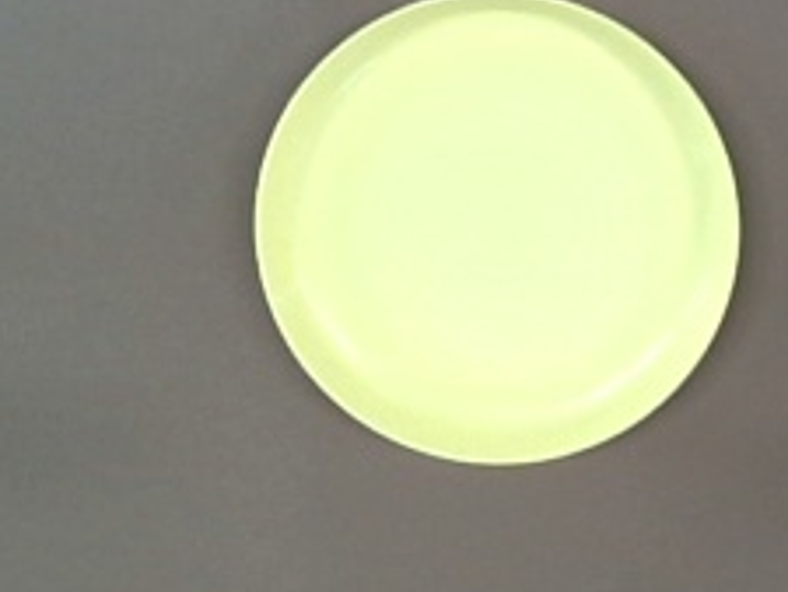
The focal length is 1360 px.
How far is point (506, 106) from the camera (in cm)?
51.7
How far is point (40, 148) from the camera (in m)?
0.523
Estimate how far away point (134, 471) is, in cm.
54.8
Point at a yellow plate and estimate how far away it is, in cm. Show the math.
Position in the image: (499, 190)
Edges: (257, 227), (737, 227)
Size in pixels = 737 - 257 = 480 px
True size ≈ 18.3 cm
Distance from the camera = focal length × true size / size in pixels = 1360 × 18.3 / 480 = 51.9 cm
